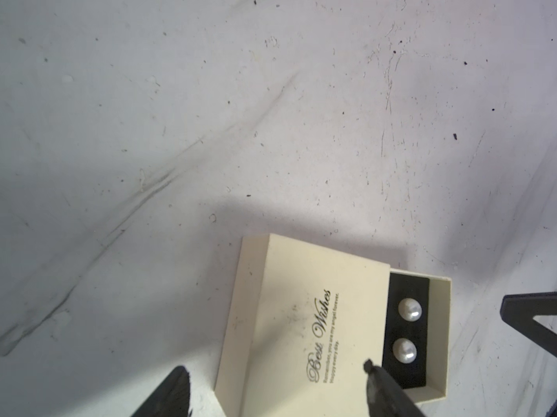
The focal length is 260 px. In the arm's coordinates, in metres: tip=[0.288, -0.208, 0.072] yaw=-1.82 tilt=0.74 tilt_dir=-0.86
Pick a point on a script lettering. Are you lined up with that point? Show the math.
Script lettering: at (320, 333)
Going straight down, the gripper lands at: (260, 362)
Offset right in the image ≈ 0.031 m
Offset up in the image ≈ 0.008 m
Image right, in the arm's axes = (cos(yaw), sin(yaw)) = (cos(-1.82), sin(-1.82)) = (-0.247, -0.969)
Image up, in the arm's axes = (-sin(yaw), cos(yaw)) = (0.969, -0.247)
Move = offset right · image right + offset up · image up = 0.031 · (-0.247, -0.969) + 0.008 · (0.969, -0.247) = (0.000, -0.032) m
Goal = tip + move = (0.288, -0.208) + (0.000, -0.032) = (0.288, -0.240) m
Distance to move = √(0.000² + (-0.032)²) = 0.032 m
Lined up (within 0.02 m)? 0.032 ≥ 0.02, so no
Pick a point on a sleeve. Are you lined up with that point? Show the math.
Sleeve: at (277, 293)
Going straight down, the gripper lands at: (260, 362)
Offset right in the image ≈ 0.008 m
Offset up in the image ≈ 0.027 m
Image right, in the arm's axes = (cos(yaw), sin(yaw)) = (cos(-1.82), sin(-1.82)) = (-0.247, -0.969)
Image up, in the arm's axes = (-sin(yaw), cos(yaw)) = (0.969, -0.247)
Move = offset right · image right + offset up · image up = 0.008 · (-0.247, -0.969) + 0.027 · (0.969, -0.247) = (0.024, -0.014) m
Goal = tip + move = (0.288, -0.208) + (0.024, -0.014) = (0.312, -0.222) m
Distance to move = √(0.024² + (-0.014)²) = 0.028 m
Lined up (within 0.02 m)? 0.028 ≥ 0.02, so no
